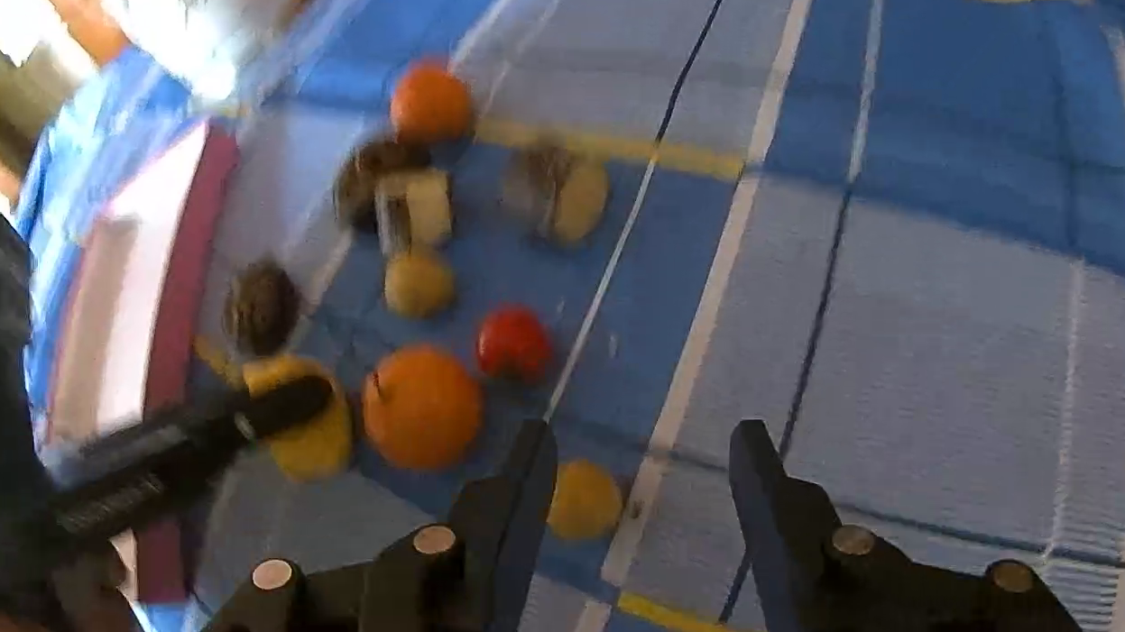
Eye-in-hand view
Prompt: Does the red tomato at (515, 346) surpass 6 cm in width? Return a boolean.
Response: False

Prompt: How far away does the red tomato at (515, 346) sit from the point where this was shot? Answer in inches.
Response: 7.0 in

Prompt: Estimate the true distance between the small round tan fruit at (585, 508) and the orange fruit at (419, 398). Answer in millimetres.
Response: 61 mm

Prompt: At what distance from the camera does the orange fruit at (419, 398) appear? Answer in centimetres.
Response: 16.1 cm

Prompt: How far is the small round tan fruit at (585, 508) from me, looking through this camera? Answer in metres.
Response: 0.152 m

